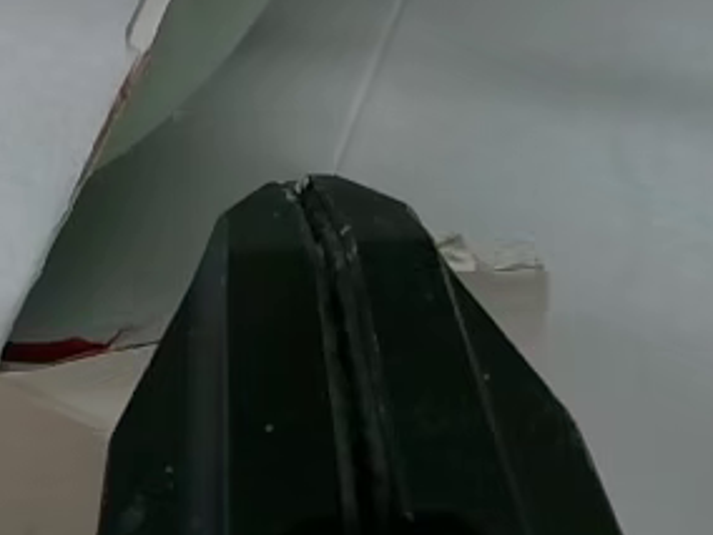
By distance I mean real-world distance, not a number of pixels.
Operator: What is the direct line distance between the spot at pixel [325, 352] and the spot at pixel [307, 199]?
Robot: 2.9 cm
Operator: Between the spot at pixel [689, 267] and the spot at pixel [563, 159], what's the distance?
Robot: 2.6 cm
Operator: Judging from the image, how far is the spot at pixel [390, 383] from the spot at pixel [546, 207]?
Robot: 10.5 cm
